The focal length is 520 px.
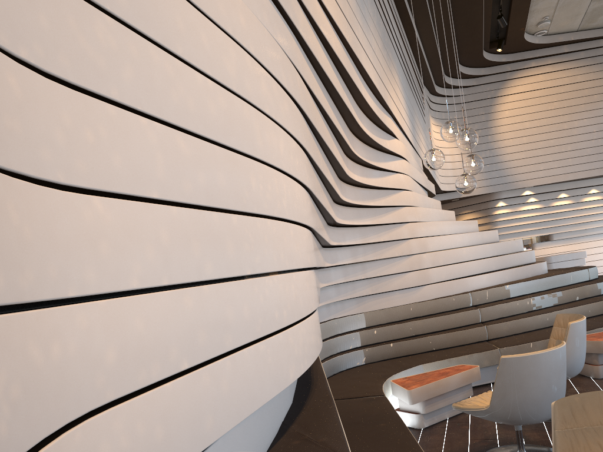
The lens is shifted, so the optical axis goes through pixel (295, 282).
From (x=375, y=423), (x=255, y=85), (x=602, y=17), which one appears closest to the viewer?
(x=255, y=85)

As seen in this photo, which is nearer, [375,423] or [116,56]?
[116,56]

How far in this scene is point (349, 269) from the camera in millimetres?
5302

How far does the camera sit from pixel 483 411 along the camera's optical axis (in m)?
3.25

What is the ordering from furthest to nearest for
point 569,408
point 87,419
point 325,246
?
point 325,246 → point 569,408 → point 87,419

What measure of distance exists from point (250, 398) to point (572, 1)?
12626 mm

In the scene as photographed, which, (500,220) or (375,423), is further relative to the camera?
(500,220)

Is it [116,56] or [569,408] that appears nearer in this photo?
[116,56]

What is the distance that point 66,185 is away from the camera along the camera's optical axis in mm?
832

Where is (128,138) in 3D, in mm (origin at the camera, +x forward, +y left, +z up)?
(1005, 323, 279)

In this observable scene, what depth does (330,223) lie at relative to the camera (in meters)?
4.46

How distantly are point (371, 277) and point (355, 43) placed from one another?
9.32ft

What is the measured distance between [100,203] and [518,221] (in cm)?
1430

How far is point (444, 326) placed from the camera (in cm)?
574

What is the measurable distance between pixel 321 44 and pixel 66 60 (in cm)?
231

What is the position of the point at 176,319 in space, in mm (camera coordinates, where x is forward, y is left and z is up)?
(1078, 246, -77)

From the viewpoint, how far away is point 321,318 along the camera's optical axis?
515 cm

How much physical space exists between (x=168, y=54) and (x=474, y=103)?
13.4 metres

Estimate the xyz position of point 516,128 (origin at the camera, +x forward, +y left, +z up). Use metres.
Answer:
(12.96, -5.52, 3.85)

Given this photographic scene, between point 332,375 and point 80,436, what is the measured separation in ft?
14.5

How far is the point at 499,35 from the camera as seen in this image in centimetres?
1176

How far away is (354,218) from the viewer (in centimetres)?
499

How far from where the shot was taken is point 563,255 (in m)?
13.0
